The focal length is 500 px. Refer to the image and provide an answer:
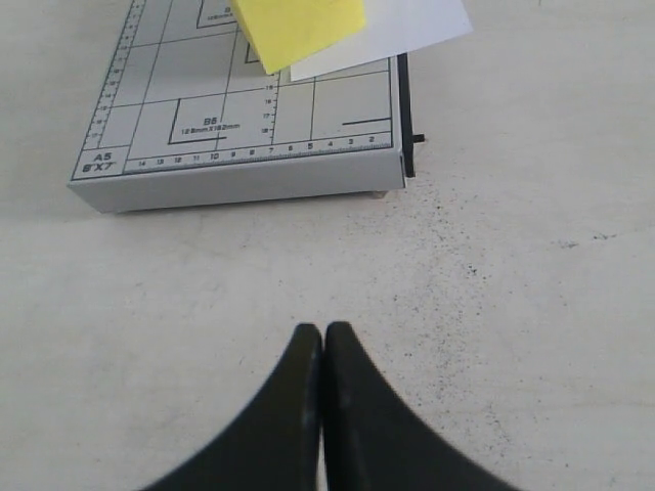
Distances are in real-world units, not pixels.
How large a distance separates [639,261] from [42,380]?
0.948 feet

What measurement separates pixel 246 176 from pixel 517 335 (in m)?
0.15

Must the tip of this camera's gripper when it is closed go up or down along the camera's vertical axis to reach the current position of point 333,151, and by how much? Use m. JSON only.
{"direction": "up", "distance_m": 0.067}

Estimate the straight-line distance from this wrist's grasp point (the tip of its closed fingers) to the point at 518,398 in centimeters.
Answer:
12.2

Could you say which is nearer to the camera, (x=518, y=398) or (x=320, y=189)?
(x=518, y=398)

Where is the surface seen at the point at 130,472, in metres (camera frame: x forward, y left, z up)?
(0.224, 0.086, -0.109)

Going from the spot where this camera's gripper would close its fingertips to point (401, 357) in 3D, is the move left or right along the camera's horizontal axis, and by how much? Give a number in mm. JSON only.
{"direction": "right", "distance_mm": 34}

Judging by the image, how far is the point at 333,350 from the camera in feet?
0.33

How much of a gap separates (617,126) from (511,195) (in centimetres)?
6.7

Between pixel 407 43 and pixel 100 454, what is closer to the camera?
pixel 100 454

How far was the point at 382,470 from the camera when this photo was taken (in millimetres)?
63

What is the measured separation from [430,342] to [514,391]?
38 millimetres

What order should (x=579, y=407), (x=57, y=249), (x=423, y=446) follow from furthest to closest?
(x=57, y=249), (x=579, y=407), (x=423, y=446)

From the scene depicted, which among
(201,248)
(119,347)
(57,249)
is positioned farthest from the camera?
(57,249)

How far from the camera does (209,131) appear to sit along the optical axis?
0.877ft

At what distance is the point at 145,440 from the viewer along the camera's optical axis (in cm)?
23.0

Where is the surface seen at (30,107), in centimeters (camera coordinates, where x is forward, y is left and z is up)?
(37.3, 21.6, 8.6)

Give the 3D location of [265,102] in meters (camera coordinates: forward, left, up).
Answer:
(0.270, 0.032, 0.065)

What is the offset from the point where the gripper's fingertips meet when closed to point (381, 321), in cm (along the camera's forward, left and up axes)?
(11.4, -2.6, -1.3)

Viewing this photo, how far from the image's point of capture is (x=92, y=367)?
0.26 meters

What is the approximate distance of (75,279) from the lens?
286mm

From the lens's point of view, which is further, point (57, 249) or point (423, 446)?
point (57, 249)

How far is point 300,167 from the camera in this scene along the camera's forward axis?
24.9 cm

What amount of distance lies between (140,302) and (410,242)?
145 millimetres

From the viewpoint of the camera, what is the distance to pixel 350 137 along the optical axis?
245mm

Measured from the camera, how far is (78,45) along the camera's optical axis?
1.316 feet

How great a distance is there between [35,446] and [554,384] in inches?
9.27
